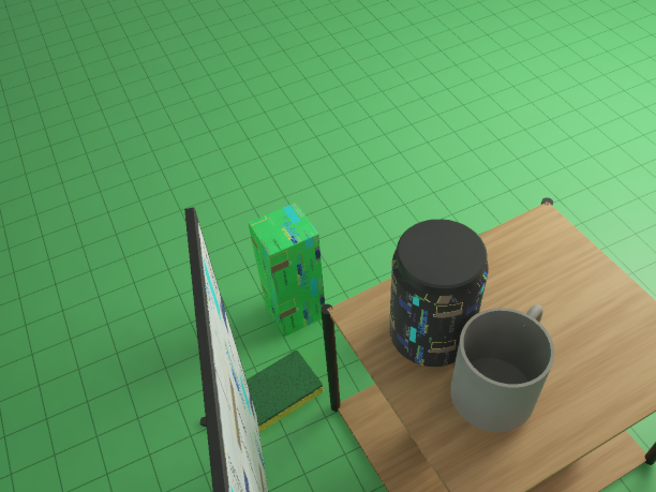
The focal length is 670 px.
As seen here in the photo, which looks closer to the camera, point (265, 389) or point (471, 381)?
point (471, 381)

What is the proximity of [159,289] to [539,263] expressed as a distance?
593 mm

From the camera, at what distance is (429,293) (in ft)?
1.92

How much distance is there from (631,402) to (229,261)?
2.120 feet

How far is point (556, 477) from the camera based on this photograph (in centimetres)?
83.4

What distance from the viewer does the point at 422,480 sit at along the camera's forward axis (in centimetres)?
83.8

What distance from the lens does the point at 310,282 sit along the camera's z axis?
92.6 centimetres

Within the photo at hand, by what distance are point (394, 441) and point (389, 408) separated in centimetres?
4.6

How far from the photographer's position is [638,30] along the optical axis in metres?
1.44

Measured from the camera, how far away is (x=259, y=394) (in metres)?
0.91

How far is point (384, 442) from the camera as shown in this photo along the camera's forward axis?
0.87m

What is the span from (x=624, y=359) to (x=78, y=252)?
33.46 inches

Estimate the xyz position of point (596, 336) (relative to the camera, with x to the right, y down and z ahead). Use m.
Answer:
(0.277, 0.093, 0.693)

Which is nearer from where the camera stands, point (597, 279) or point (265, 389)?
point (597, 279)

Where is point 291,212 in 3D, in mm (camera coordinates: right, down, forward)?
(-49, -44, 886)

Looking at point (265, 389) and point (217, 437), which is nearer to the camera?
point (217, 437)

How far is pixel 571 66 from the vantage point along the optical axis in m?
1.37
